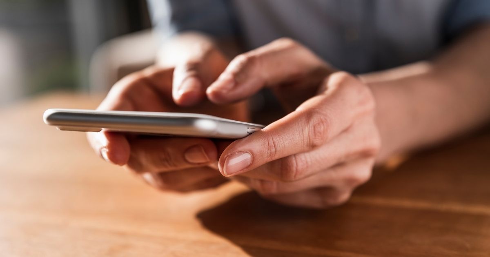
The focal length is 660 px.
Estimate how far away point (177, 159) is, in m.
0.441
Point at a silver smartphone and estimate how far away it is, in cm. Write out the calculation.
Pixel: (149, 123)
Edge pixels: (43, 116), (259, 129)
Apparent size = √((259 - 43)² + (129 - 116)²) = 216 px
Physical size ≈ 11.8 cm
Distance = focal length × physical size / apparent size = 660 × 11.8 / 216 = 36.1 cm
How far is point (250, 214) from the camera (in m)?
0.488
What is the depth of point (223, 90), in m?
0.464
